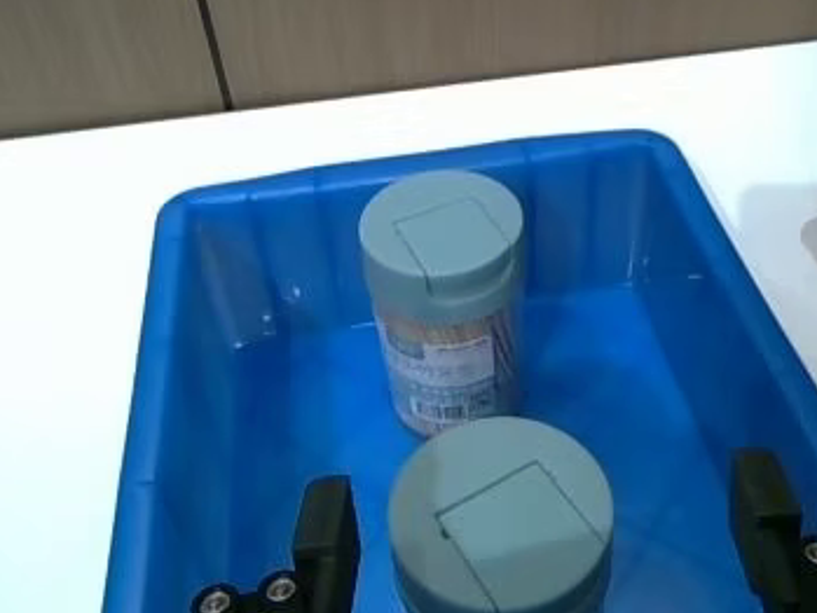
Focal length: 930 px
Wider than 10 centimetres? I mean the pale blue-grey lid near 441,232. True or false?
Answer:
false
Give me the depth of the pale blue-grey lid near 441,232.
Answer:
Depth: 26.5 centimetres.
